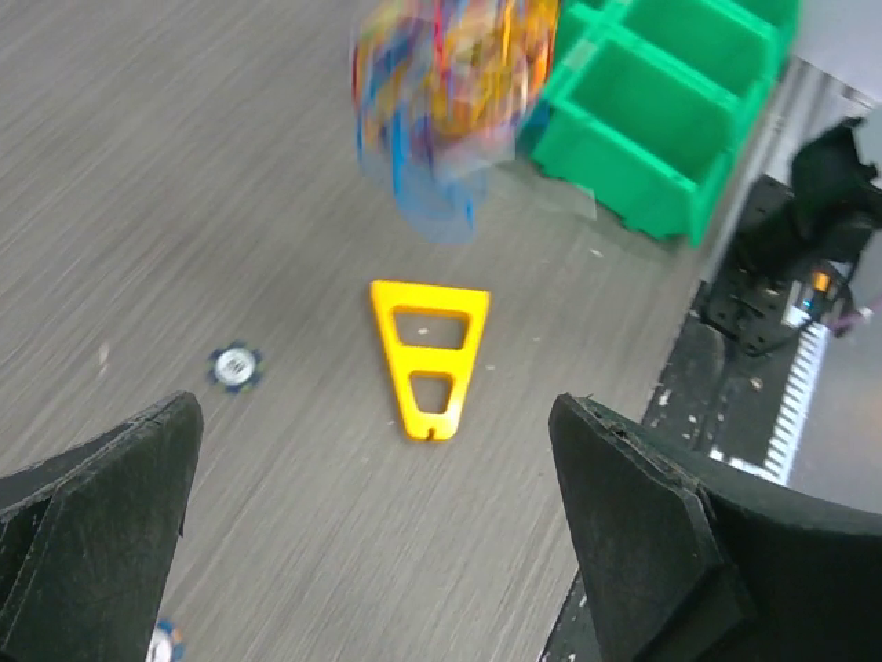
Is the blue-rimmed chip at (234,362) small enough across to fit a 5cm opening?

Yes

